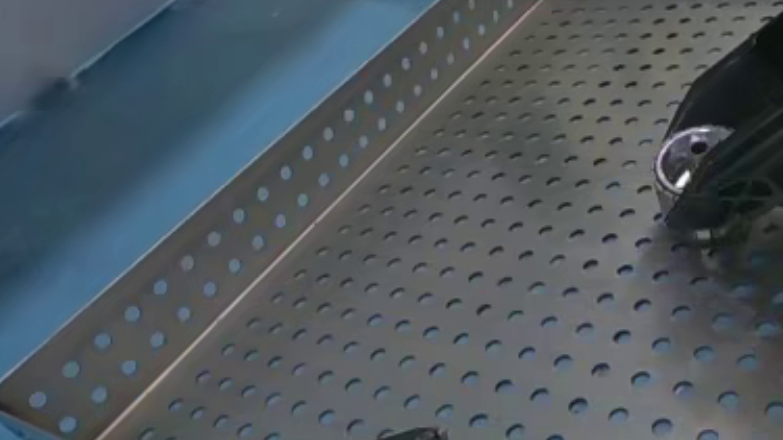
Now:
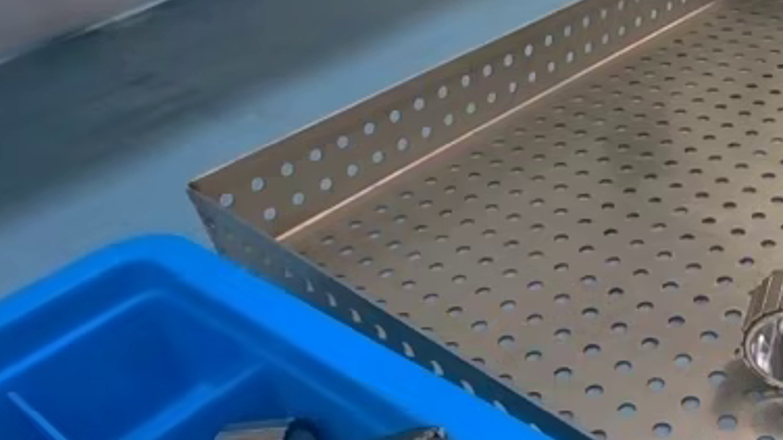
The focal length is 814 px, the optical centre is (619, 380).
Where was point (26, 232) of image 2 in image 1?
out of view
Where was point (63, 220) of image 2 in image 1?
out of view
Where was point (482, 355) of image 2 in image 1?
out of view
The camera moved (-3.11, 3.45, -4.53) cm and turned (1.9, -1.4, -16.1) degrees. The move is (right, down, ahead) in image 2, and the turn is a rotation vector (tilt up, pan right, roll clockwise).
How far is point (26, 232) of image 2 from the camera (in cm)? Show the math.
In image 1: out of view, so can't triangulate
Estimated depth ≈ 37.6 cm
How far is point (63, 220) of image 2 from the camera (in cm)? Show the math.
In image 1: out of view, so can't triangulate
Estimated depth ≈ 38.1 cm
